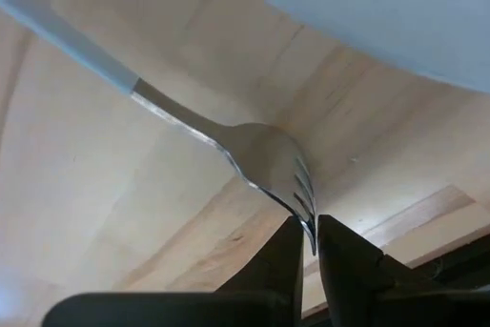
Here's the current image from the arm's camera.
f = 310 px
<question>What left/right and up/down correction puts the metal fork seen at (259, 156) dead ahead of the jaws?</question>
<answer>Left 1.6 cm, up 2.8 cm</answer>
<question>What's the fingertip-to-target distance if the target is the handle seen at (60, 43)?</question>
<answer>8.6 cm</answer>
